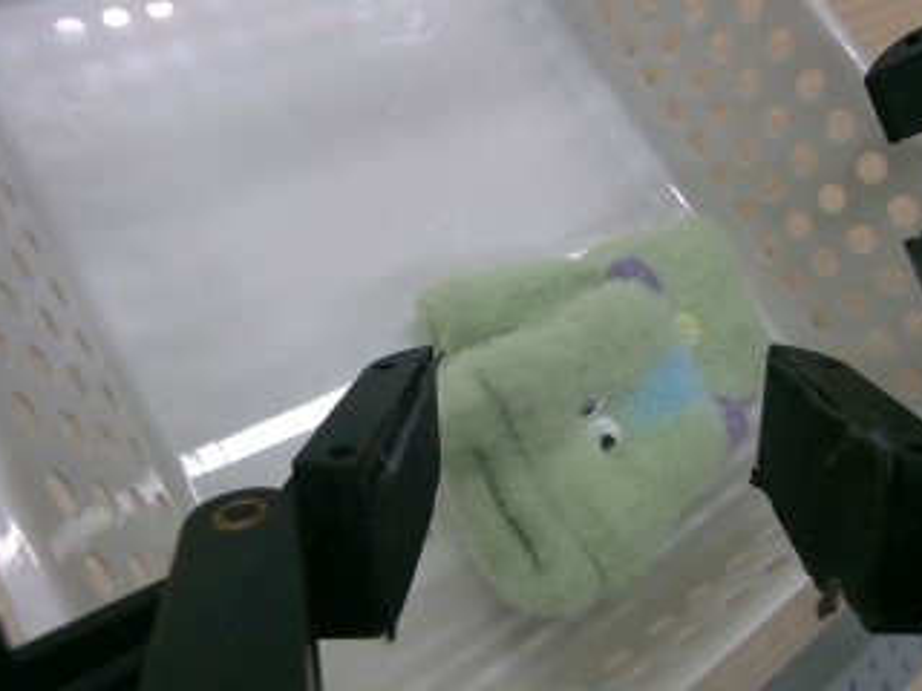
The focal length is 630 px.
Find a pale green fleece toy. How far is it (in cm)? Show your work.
Pixel: (577, 418)
Endpoints: (565, 261), (646, 570)
Apparent span = √((646 − 565)² + (570 − 261)²) = 319 px
True span ≈ 8.2 cm
Distance = focal length × true span / apparent span = 630 × 8.2 / 319 = 16.2 cm
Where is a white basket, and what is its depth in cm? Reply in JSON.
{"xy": [819, 159], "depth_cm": 18.9}
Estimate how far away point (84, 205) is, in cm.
18.2
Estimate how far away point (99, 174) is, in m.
0.19
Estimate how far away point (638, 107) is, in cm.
24.2
